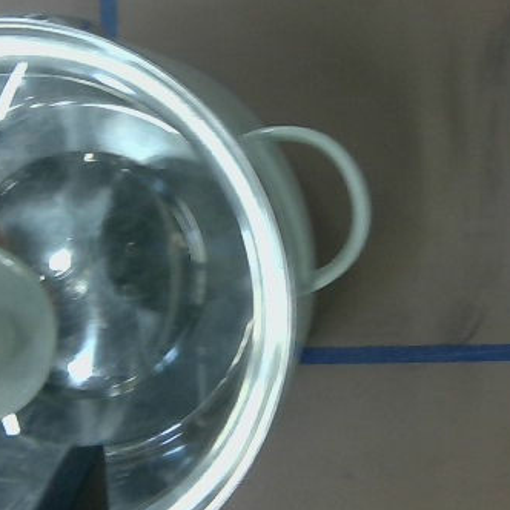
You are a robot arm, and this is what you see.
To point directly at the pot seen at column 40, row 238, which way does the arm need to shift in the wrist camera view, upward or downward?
Up.

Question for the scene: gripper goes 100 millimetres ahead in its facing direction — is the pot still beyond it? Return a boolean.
True

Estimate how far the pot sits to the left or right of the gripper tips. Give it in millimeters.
124 millimetres left.

